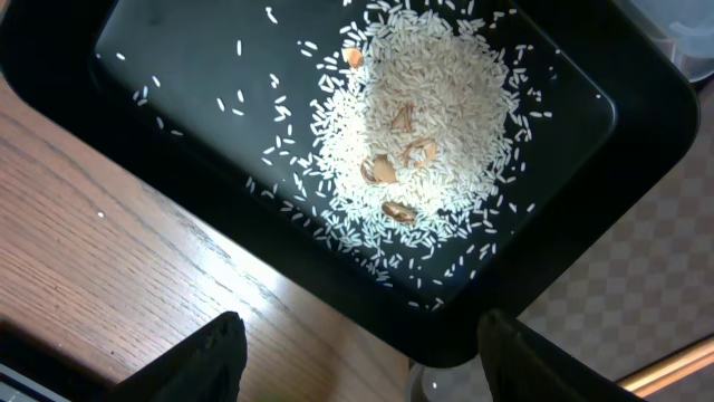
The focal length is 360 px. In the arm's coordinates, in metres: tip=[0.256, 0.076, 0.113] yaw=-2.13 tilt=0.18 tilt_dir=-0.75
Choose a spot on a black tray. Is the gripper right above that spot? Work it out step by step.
Black tray: pixel (626, 132)
Spot straight below the gripper: (351, 202)
Offset right in the image ≈ 0.150 m
Offset up in the image ≈ 0.043 m
Image right, in the arm's axes = (cos(yaw), sin(yaw)) = (cos(-2.13), sin(-2.13)) = (-0.531, -0.848)
Image up, in the arm's axes = (-sin(yaw), cos(yaw)) = (0.848, -0.531)
Move = offset right · image right + offset up · image up = 0.150 · (-0.531, -0.848) + 0.043 · (0.848, -0.531) = (-0.043, -0.150) m
New position = tip + move = (0.256, 0.076) + (-0.043, -0.150) = (0.213, -0.074) m
Distance to move = √((-0.043)² + (-0.150)²) = 0.156 m
Lined up (within 0.02 m)? 0.156 ≥ 0.02, so no
